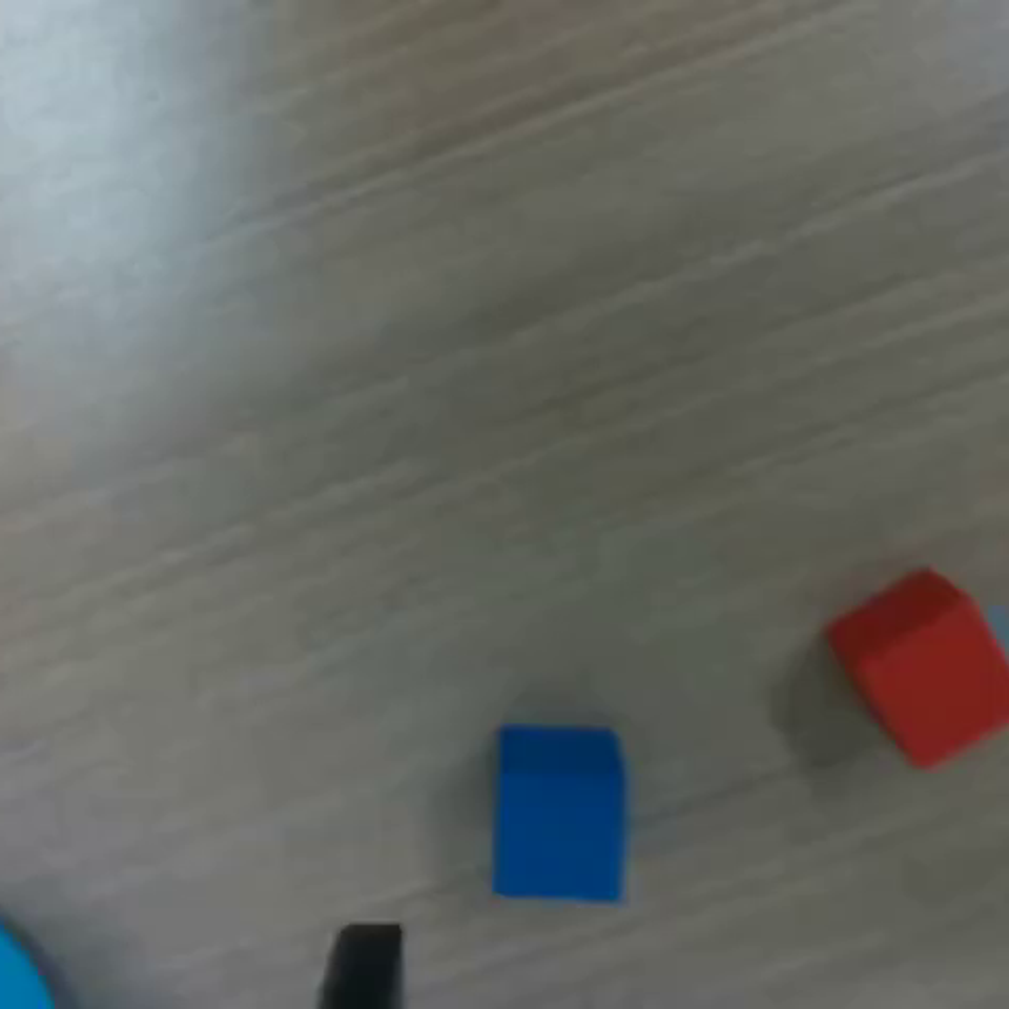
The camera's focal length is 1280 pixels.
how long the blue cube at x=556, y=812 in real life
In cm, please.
Approx. 3.5 centimetres.
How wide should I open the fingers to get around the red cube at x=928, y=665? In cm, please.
Approx. 2.8 centimetres.
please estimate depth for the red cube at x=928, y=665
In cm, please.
Approx. 24.4 centimetres.
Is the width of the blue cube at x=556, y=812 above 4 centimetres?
No.
